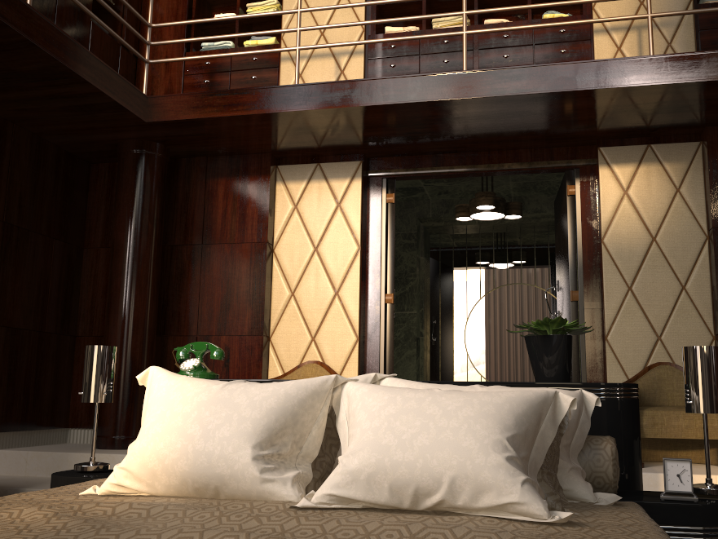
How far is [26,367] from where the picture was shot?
4466 millimetres

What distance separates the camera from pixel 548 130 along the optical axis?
4.32 meters

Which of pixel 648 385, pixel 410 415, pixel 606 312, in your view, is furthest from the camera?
pixel 606 312

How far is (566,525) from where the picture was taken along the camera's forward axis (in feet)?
4.33

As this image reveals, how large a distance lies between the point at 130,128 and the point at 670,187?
10.8 feet

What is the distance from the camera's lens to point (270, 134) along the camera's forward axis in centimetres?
450

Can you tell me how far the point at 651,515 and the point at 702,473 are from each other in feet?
6.11

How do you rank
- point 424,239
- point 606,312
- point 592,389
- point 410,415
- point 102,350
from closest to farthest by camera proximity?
point 410,415
point 592,389
point 102,350
point 606,312
point 424,239

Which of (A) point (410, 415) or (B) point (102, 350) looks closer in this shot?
(A) point (410, 415)

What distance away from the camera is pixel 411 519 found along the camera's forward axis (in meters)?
1.36

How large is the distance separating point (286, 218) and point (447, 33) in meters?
1.60

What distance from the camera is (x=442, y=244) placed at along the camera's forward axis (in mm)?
6511

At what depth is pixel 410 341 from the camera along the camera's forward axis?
20.0ft

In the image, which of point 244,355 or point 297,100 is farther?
point 244,355

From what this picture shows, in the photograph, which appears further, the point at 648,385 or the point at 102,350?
the point at 648,385

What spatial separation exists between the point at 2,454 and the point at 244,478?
3.29 meters

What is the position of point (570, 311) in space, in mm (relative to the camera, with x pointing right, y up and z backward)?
(1312, -263, -4459)

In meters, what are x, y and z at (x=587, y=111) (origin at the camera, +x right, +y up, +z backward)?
(1.28, 0.89, -4.02)

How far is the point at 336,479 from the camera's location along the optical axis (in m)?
1.46

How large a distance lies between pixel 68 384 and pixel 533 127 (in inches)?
135

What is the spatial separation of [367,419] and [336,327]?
10.1 ft

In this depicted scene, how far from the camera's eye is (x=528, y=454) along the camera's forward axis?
1.49 metres

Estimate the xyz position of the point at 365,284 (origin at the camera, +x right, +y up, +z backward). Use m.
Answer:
(0.04, -0.10, -4.76)
